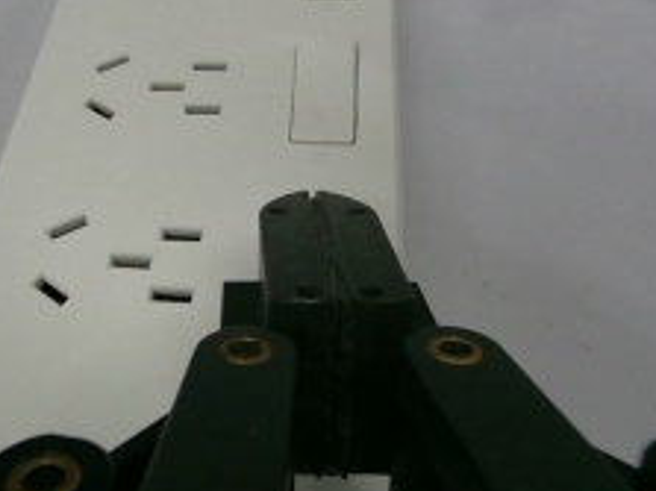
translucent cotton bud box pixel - no translucent cotton bud box in view
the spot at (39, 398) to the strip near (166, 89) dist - 70 mm
